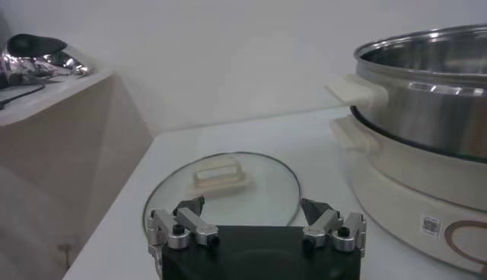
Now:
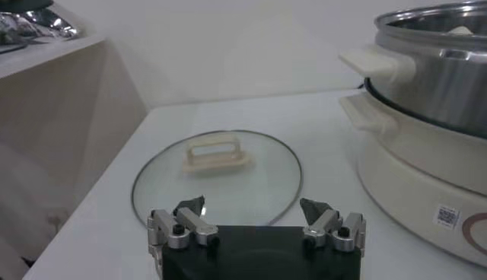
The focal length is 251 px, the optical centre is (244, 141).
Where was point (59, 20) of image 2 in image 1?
[71, 60]
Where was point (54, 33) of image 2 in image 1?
[67, 72]
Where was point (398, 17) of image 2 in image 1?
[375, 46]
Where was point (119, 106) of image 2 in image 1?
[126, 133]
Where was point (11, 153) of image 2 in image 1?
[25, 183]
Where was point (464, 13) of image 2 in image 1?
[433, 39]
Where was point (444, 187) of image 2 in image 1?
[425, 199]
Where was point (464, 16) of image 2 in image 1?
[433, 41]
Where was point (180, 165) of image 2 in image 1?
[187, 188]
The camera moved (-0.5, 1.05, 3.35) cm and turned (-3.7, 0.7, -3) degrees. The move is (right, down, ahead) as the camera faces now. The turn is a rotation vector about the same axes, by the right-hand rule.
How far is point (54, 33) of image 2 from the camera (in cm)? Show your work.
Match in image 1: (67, 72)
Lens distortion: small
With the camera's turn undone = (67, 72) rotated by (3.7, -0.7, 3) degrees = (63, 44)
Shift in y = 44 − 33 = 11 px
Pixels from centre = 44 − 141 = -97 px
Depth = (focal length × move down − pixels from centre × move ahead) ÷ shift = (251 × 1.05 − (-97) × 3.35) ÷ 11 = (263.55 − (-324.95)) ÷ 11 = 588.5 ÷ 11 = 53.5 cm
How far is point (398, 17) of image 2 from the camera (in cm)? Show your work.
Match in image 1: (375, 46)
Lens distortion: small
With the camera's turn undone = (375, 46) rotated by (3.7, -0.7, 3) degrees = (380, 35)
Shift in x = 380 − 398 = -18 px
Pixels from centre = 380 − 244 = 136 px
Depth = (focal length × move right − pixels from centre × move ahead) ÷ shift = (251 × (-0.5) − 136 × 3.35) ÷ (-18) = (-125.5 − 455.6) ÷ (-18) = -581.1 ÷ (-18) = 32.3 cm
